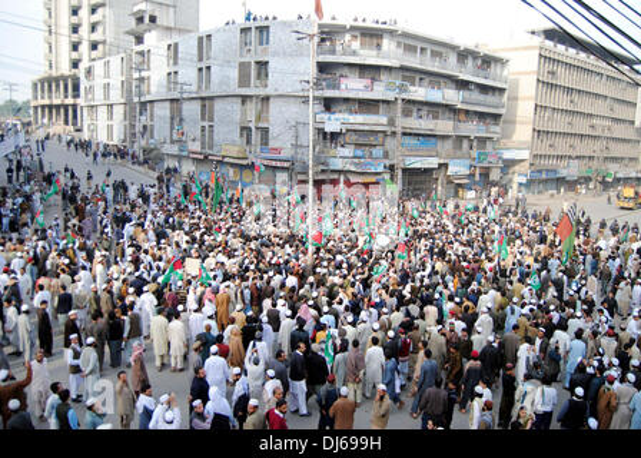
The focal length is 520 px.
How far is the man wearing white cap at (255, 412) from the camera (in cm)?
680.9
